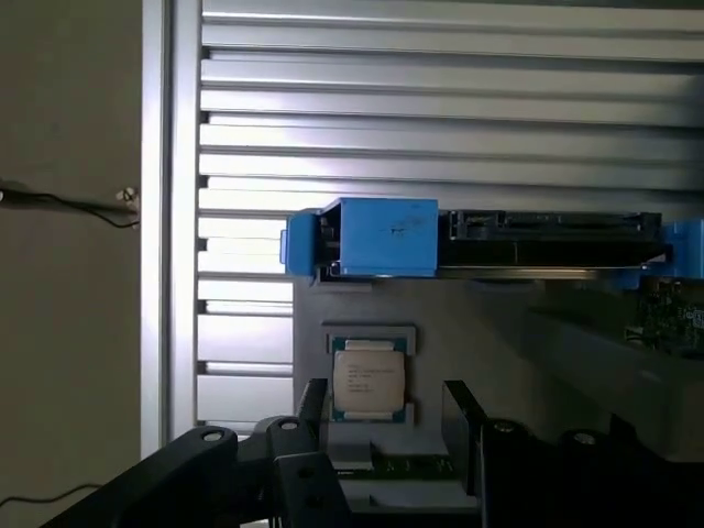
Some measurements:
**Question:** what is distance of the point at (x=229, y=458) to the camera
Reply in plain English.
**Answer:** Relative to the camera, the point at (x=229, y=458) sits at a depth of 9.8 cm.

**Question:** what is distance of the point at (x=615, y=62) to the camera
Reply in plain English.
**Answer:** Relative to the camera, the point at (x=615, y=62) sits at a depth of 26.6 cm.

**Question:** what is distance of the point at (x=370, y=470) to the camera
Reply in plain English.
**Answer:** Relative to the camera, the point at (x=370, y=470) sits at a depth of 25.0 cm.

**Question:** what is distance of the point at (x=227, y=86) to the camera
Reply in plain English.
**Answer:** Relative to the camera, the point at (x=227, y=86) sits at a depth of 26.8 cm.

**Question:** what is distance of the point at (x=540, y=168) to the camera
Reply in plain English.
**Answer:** Relative to the camera, the point at (x=540, y=168) sits at a depth of 27.1 cm.

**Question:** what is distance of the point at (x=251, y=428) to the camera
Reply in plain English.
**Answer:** Relative to the camera, the point at (x=251, y=428) sits at a depth of 27.8 cm.

